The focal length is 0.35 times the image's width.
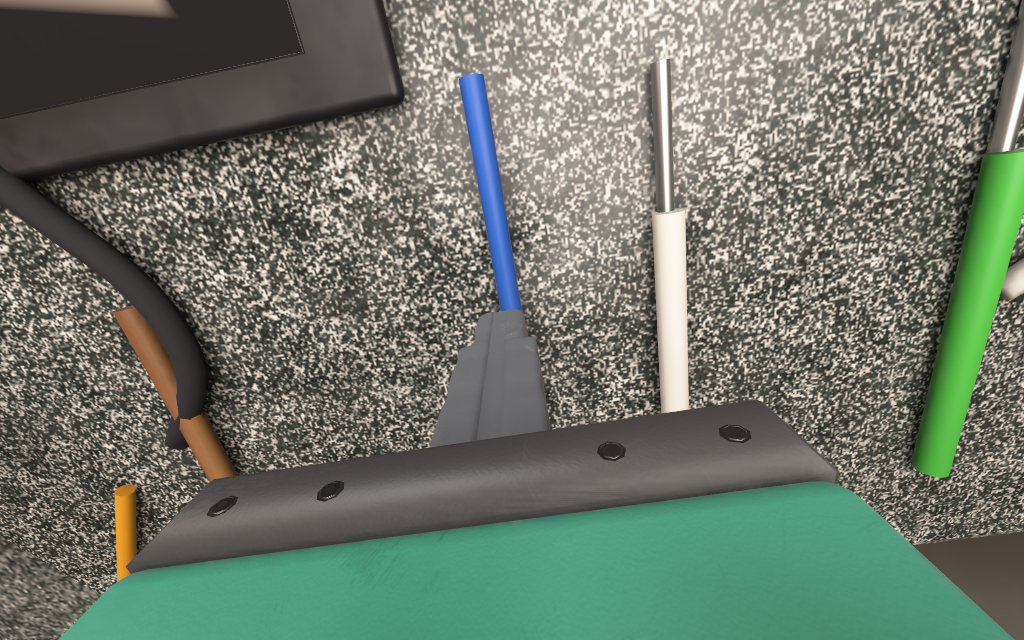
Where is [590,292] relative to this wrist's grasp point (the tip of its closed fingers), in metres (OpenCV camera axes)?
(0.064, -0.028, 0.109)

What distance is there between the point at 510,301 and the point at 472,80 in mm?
142

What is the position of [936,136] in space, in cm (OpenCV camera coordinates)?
(28.4, -12.3, 25.7)

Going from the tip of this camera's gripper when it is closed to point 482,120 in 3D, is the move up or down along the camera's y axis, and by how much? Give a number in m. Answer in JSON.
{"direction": "up", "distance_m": 0.131}

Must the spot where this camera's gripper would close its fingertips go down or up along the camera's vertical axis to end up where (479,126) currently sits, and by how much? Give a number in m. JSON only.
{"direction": "up", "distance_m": 0.128}

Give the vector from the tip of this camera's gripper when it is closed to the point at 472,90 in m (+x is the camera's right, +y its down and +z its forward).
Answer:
(-0.021, -0.147, 0.049)

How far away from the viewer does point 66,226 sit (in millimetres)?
260

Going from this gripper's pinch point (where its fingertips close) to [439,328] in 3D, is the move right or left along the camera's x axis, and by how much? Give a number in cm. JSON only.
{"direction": "left", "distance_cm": 5.4}

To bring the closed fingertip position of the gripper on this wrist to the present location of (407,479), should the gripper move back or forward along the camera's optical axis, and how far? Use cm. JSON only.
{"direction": "back", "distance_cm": 11.7}

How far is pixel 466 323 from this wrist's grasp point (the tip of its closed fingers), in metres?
0.123

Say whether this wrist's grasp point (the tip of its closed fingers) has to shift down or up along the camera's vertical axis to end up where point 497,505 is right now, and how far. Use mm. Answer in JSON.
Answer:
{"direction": "down", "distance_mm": 22}

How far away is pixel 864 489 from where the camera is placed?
36.3cm

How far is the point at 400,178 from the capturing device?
266 mm

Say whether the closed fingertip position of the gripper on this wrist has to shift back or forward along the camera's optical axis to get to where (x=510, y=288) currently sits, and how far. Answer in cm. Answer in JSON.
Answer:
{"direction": "forward", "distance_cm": 9.2}

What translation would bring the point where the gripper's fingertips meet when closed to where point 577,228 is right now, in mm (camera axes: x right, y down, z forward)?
(51, -73, 93)

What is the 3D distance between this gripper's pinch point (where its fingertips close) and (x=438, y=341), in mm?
136

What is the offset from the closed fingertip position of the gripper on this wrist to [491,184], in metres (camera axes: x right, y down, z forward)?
(-0.010, -0.096, 0.068)

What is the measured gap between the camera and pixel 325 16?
0.222 meters
